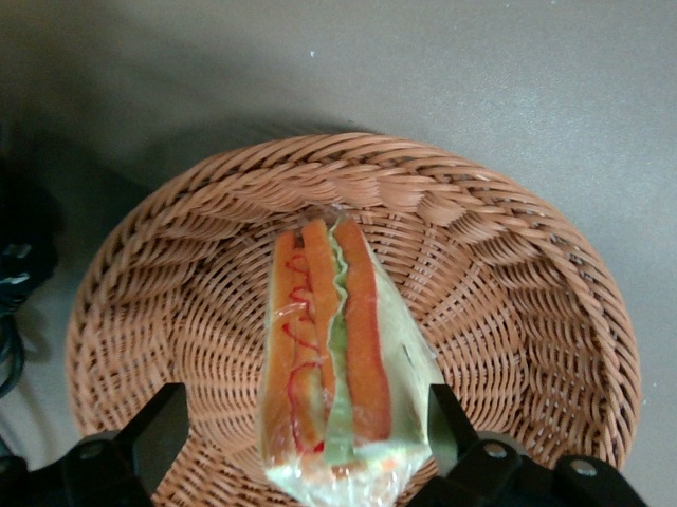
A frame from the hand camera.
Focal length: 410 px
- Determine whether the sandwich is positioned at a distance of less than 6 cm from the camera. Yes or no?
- no
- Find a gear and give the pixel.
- I don't see a gear.
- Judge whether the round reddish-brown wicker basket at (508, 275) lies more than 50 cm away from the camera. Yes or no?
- no
